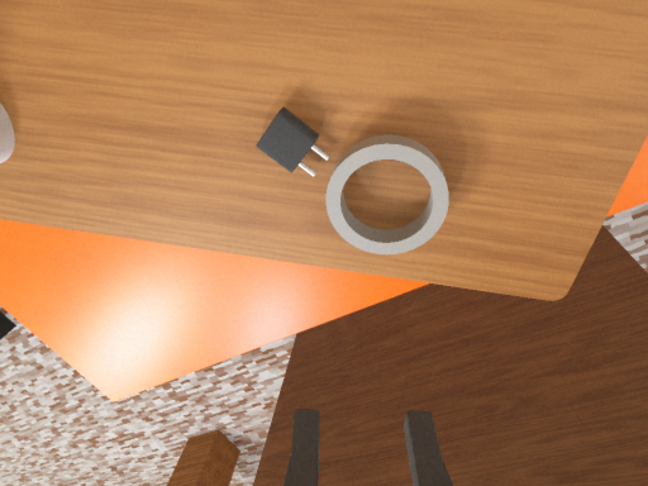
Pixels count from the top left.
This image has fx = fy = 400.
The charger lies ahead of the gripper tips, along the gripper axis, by 0.252 m.
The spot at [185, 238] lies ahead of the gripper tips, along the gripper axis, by 0.278 m.
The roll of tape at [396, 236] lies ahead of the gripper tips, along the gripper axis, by 0.237 m.
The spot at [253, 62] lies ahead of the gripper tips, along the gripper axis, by 0.276 m.
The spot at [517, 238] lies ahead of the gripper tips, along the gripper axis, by 0.236 m.
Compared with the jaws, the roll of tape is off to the right.
